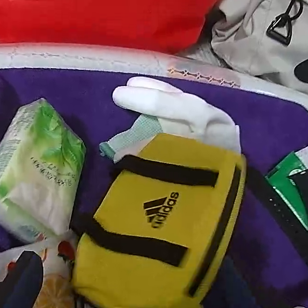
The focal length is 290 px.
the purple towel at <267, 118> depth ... 28.5 centimetres
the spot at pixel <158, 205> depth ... 14.4 centimetres
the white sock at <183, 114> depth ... 20.0 centimetres
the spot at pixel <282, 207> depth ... 24.3 centimetres
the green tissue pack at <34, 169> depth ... 14.0 centimetres
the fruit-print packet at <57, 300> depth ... 12.6 centimetres
